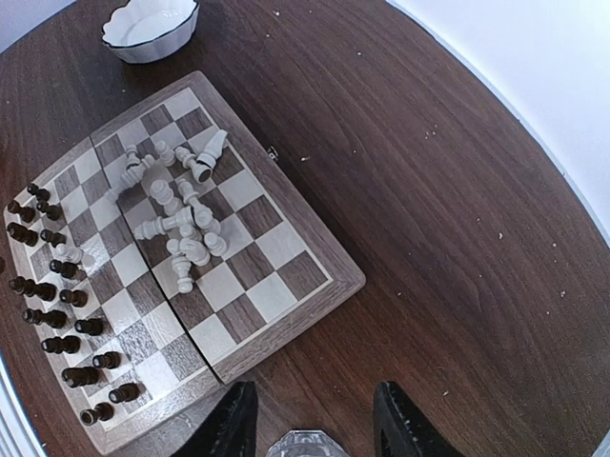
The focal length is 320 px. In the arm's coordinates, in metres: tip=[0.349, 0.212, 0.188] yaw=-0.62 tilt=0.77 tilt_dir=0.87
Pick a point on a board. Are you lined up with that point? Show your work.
Board: pixel (284, 271)
Going straight down, the gripper lands at: (298, 363)
Offset right in the image ≈ -0.012 m
Offset up in the image ≈ 0.075 m
Image right, in the arm's axes = (cos(yaw), sin(yaw)) = (cos(-0.62), sin(-0.62)) = (0.814, -0.581)
Image up, in the arm's axes = (-sin(yaw), cos(yaw)) = (0.581, 0.814)
Move = offset right × image right + offset up × image up = -0.012 × (0.814, -0.581) + 0.075 × (0.581, 0.814) = (0.034, 0.068) m
Target = tip + move = (0.349, 0.212) + (0.034, 0.068) = (0.383, 0.280) m
Distance to move = √(0.034² + 0.068²) = 0.076 m
Lined up (within 0.02 m)? 0.076 ≥ 0.02, so no
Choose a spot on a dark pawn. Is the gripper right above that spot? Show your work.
Dark pawn: pixel (55, 345)
Going straight down, the gripper lands at: (298, 363)
Offset right in the image ≈ -0.197 m
Offset up in the image ≈ -0.001 m
Image right, in the arm's axes = (cos(yaw), sin(yaw)) = (cos(-0.62), sin(-0.62)) = (0.814, -0.581)
Image up, in the arm's axes = (-sin(yaw), cos(yaw)) = (0.581, 0.814)
Move = offset right × image right + offset up × image up = -0.197 × (0.814, -0.581) + (-0.001) × (0.581, 0.814) = (-0.161, 0.114) m
Target = tip + move = (0.349, 0.212) + (-0.161, 0.114) = (0.188, 0.326) m
Distance to move = √((-0.161)² + 0.114²) = 0.197 m
Lined up (within 0.02 m)? 0.197 ≥ 0.02, so no
